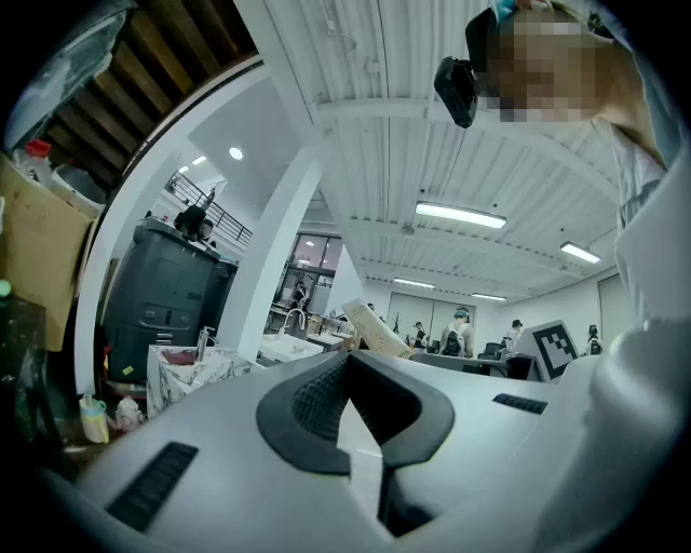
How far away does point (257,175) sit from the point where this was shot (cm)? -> Somewhere near 485.2 centimeters.
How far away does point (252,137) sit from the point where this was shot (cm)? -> Somewhere near 335.5 centimeters.
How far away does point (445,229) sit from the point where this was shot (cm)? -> Somewhere near 252.9 centimeters.
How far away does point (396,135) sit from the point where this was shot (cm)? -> Somewhere near 132.1 centimeters.
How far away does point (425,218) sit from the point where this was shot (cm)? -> Somewhere near 243.1 centimeters.
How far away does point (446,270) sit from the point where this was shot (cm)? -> Somewhere near 402.6 centimeters.
